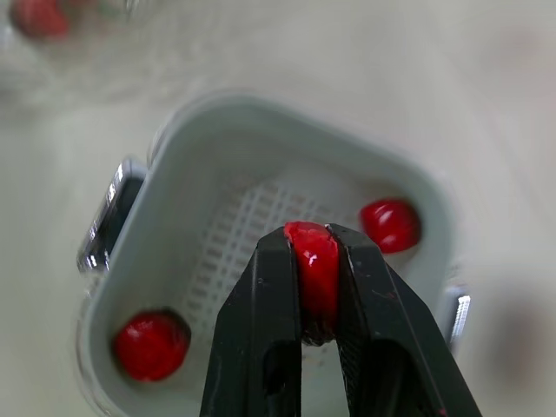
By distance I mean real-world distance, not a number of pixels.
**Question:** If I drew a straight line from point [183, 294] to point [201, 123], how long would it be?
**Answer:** The actual distance between point [183, 294] and point [201, 123] is close to 9.6 cm.

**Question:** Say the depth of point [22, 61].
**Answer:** The distance between the lens and point [22, 61] is 20.4 cm.

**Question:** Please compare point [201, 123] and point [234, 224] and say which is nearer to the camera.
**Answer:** Between point [201, 123] and point [234, 224], the lens is nearest to point [201, 123].

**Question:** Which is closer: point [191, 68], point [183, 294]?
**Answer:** Between point [191, 68] and point [183, 294], the one that comes first in depth is point [183, 294].

